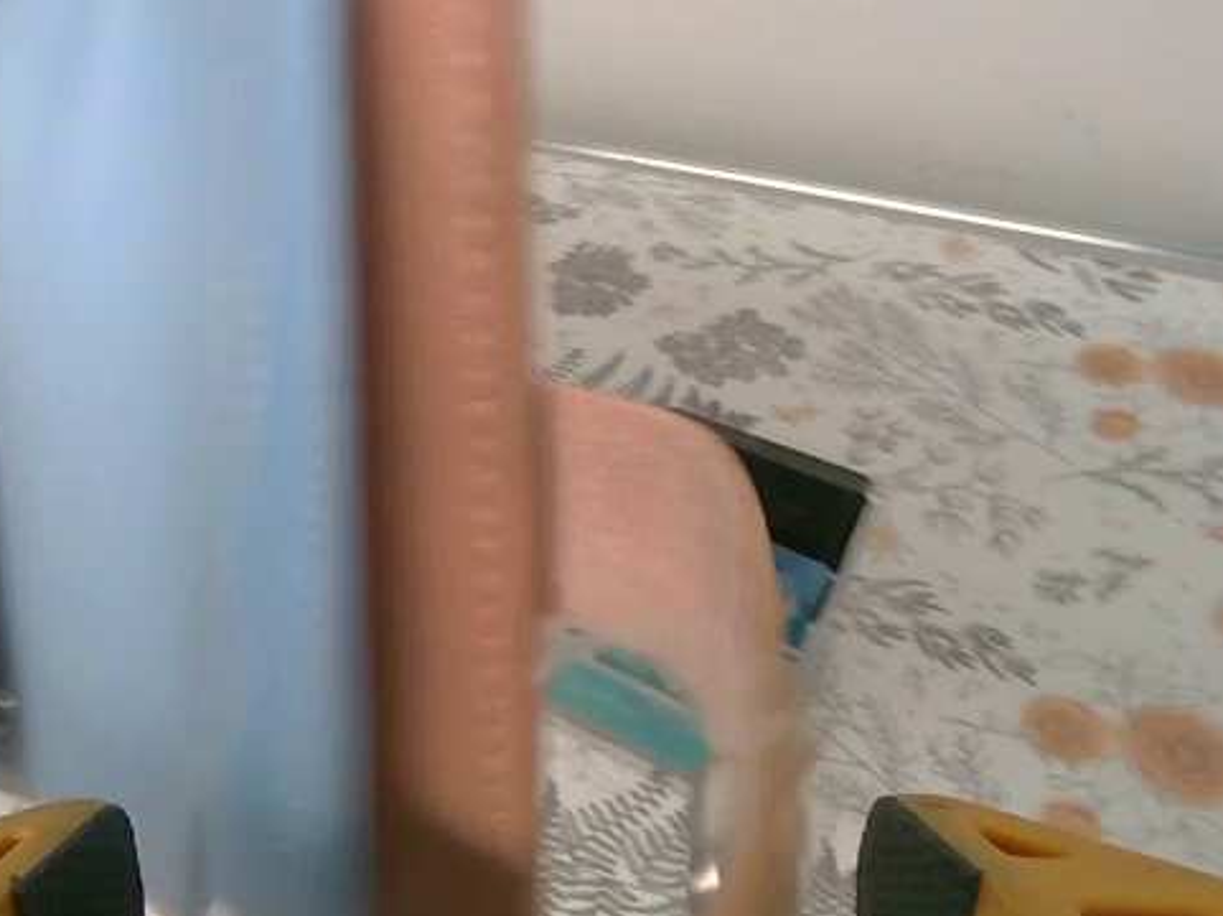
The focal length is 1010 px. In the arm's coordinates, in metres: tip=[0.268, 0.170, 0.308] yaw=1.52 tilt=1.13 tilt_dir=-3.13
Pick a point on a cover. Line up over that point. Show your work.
Cover: at (441, 436)
Going straight down, the gripper lands at: (499, 849)
Offset right in the image ≈ 0.000 m
Offset up in the image ≈ 0.022 m
Image right, in the arm's axes = (cos(yaw), sin(yaw)) = (cos(1.52), sin(1.52)) = (0.051, 0.999)
Image up, in the arm's axes = (-sin(yaw), cos(yaw)) = (-0.999, 0.051)
Move = offset right × image right + offset up × image up = 0.000 × (0.051, 0.999) + 0.022 × (-0.999, 0.051) = (-0.022, 0.001) m
Goal = tip + move = (0.268, 0.170) + (-0.022, 0.001) = (0.246, 0.171) m
Distance to move = √((-0.022)² + 0.001²) = 0.022 m
Lined up before the move (within 0.02 m)? 0.022 ≥ 0.02, so no
